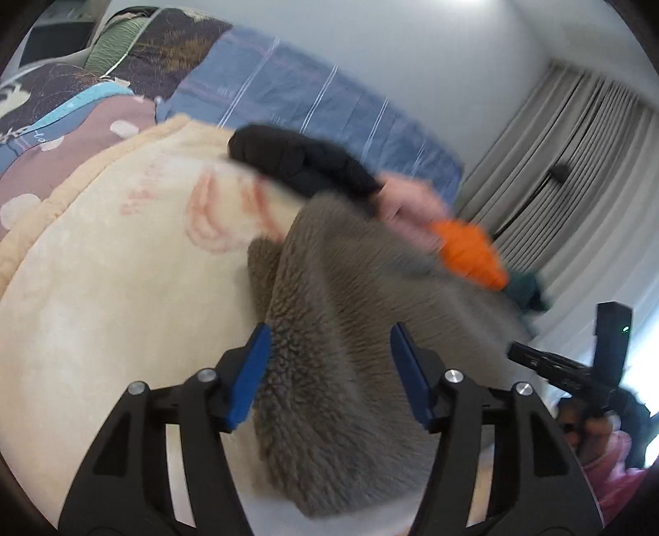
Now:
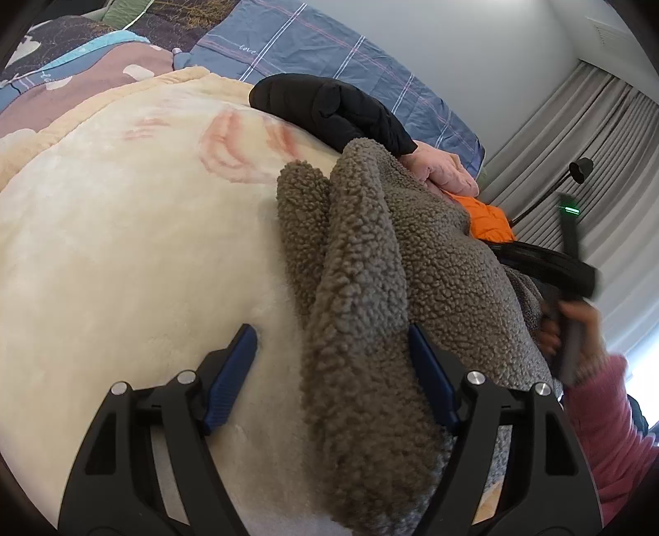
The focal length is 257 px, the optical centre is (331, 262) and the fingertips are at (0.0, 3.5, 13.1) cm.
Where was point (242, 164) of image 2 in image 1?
[220, 234]
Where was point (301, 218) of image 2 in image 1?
[264, 287]
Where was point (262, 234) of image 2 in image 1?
[238, 297]
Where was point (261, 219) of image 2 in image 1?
[238, 284]
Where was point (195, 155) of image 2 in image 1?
[182, 229]
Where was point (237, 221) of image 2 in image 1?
[219, 288]
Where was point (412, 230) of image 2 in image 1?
[351, 280]
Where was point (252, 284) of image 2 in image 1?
[233, 336]
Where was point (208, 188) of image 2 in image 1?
[195, 261]
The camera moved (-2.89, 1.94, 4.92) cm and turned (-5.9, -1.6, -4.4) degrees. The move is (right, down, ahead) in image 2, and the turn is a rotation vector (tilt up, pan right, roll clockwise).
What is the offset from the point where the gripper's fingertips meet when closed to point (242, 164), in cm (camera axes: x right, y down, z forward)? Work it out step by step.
Same point in image 1: (220, 234)
Lens distortion: too large to triangulate
Depth: about 19.1 cm
Right of the camera: about -7.3 cm
Down from the camera: about -8.1 cm
Offset = (right, down, depth) - fingertips = (-7.3, -8.1, 19.1) - (0.0, 3.5, 13.1) = (-7.3, -11.6, 6.0) cm
Between the fingers? no
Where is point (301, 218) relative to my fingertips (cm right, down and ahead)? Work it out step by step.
Same point in image 1: (264, 287)
Lens distortion: small
Corrected for the turn = (264, 287) rotated by (5.9, 1.6, 4.4) degrees = (271, 256)
Parallax in y = 256 - 218 = 38 px
Pixels from centre = 256 - 262 = -6 px
Depth = (focal length * move down - pixels from centre * move ahead) / parallax = (257 * 1.94 - (-6) * 4.92) / 38 = (498.58 - (-29.52)) / 38 = 528.1 / 38 = 13.9 cm
Right of the camera = (x - centre x) * depth / focal length = (301 - 331) * 13.9 / 257 = -1.6 cm
Down from the camera = (y - centre y) * depth / focal length = (218 - 262) * 13.9 / 257 = -2.4 cm
Offset = (right, down, depth) - fingertips = (-1.6, -2.4, 13.9) - (0.0, 3.5, 13.1) = (-1.6, -5.9, 0.8) cm
Between the fingers? no
